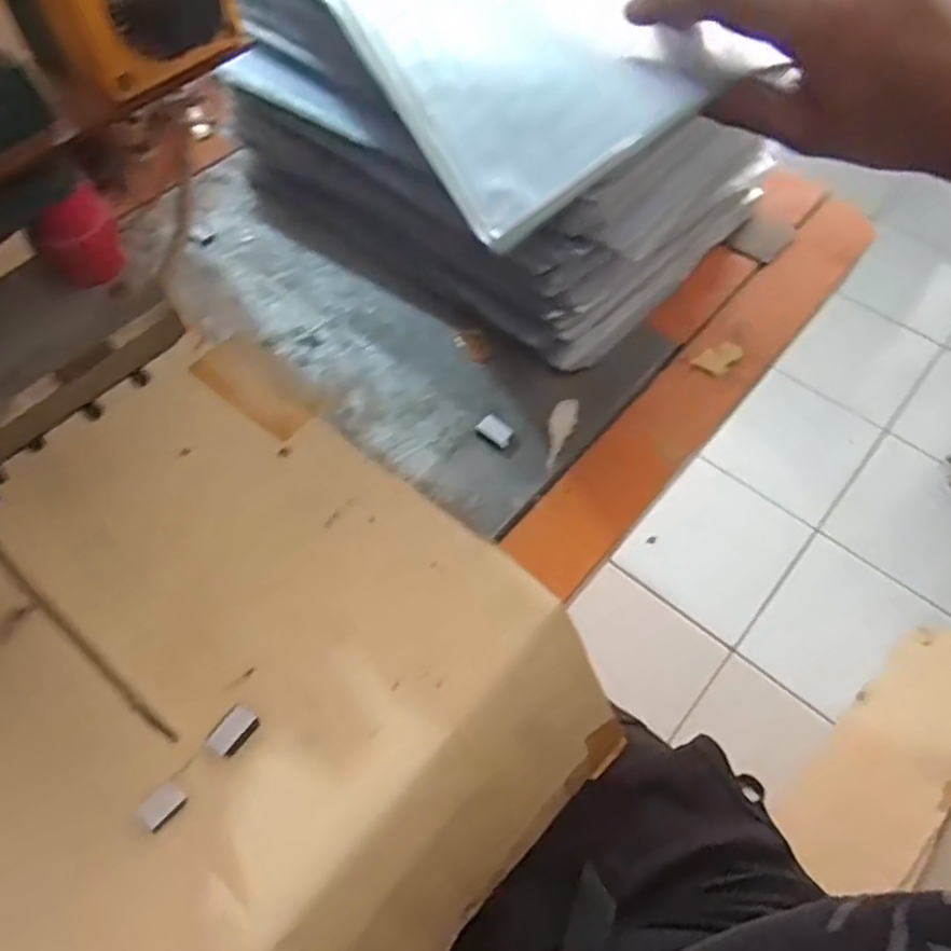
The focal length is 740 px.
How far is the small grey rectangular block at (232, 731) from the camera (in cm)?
35.2
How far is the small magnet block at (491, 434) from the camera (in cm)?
44.8
